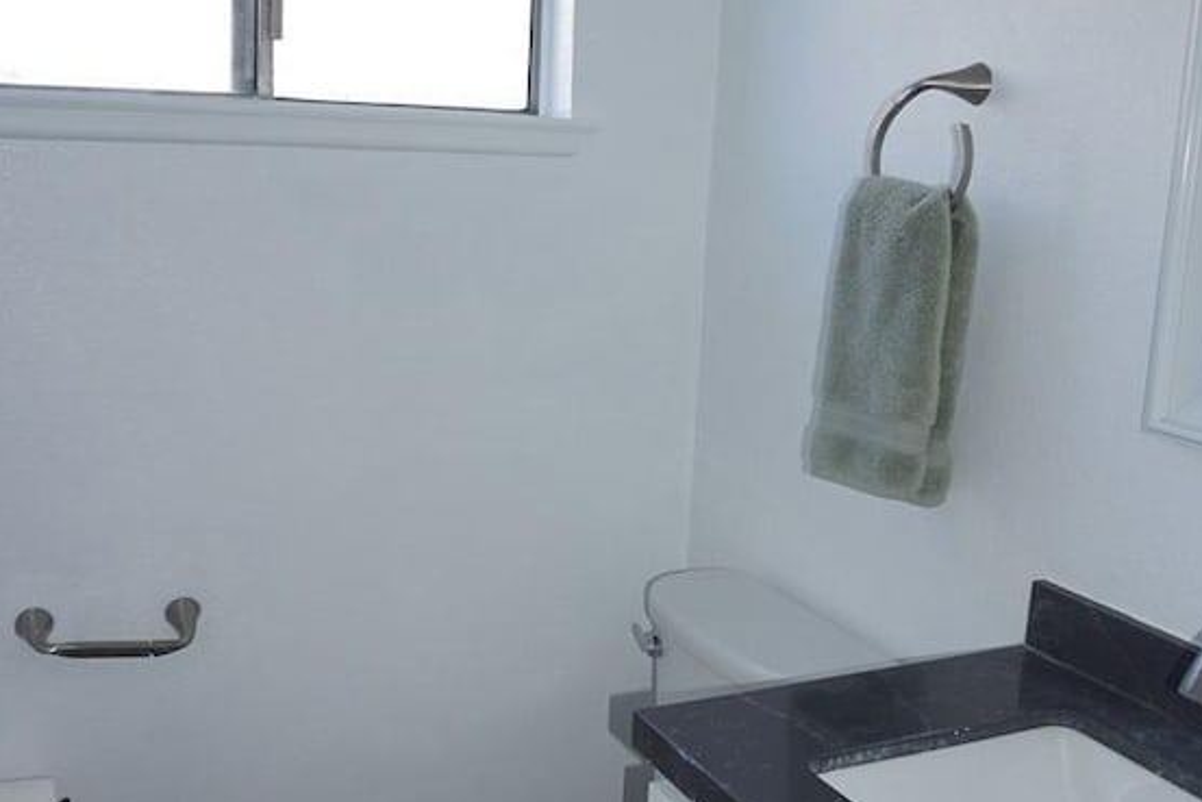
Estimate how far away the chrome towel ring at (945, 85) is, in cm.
171.6
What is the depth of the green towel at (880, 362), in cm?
172.4
